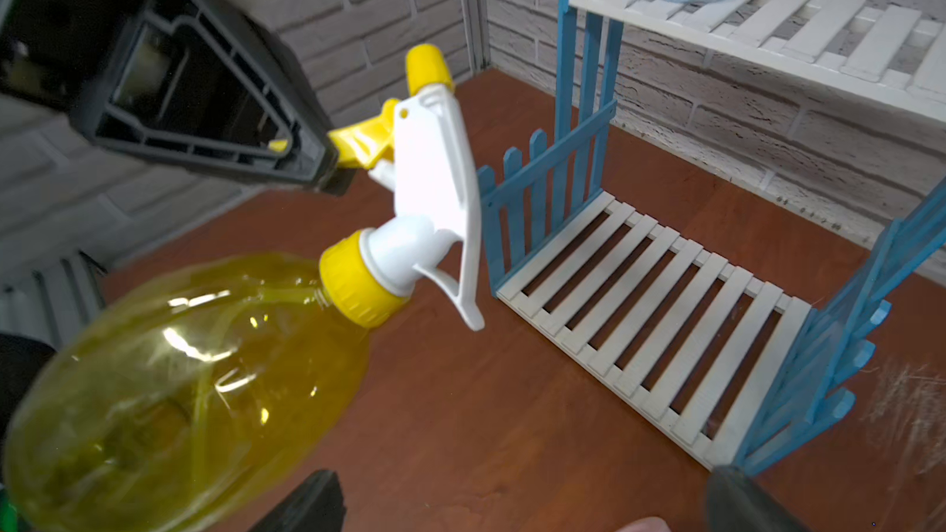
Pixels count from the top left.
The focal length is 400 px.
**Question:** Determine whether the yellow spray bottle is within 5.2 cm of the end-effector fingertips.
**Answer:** No

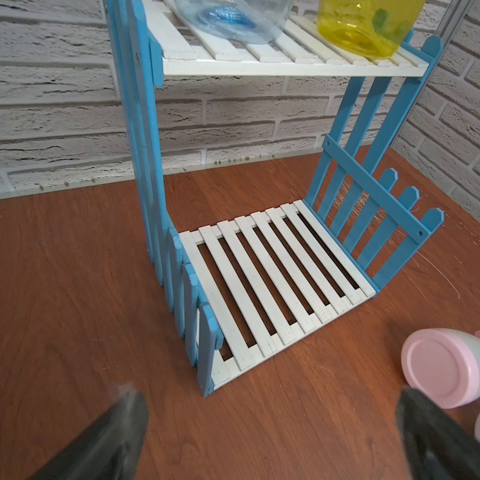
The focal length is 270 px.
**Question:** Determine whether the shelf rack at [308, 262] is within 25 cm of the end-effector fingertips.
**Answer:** No

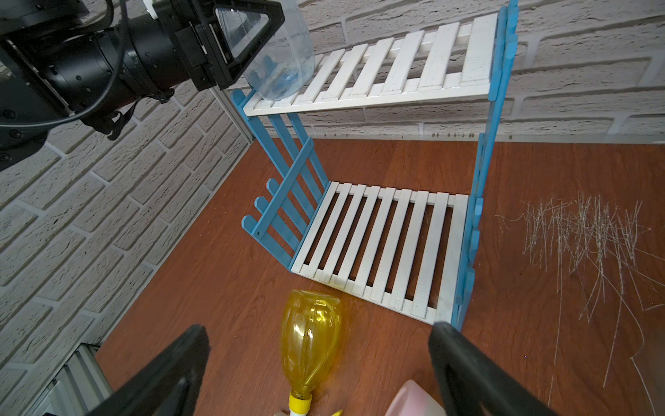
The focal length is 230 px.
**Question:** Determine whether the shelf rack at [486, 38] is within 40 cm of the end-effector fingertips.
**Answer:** Yes

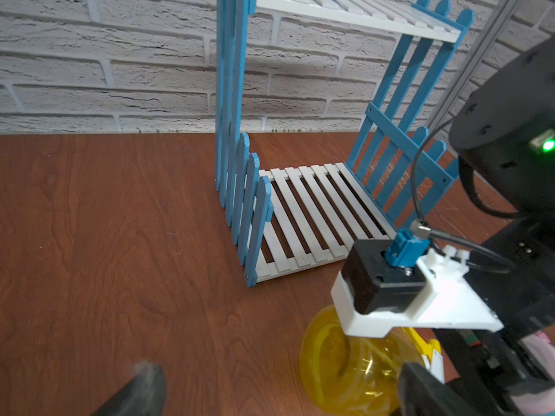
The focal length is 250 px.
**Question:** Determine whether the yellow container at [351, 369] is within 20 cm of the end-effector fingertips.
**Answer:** Yes

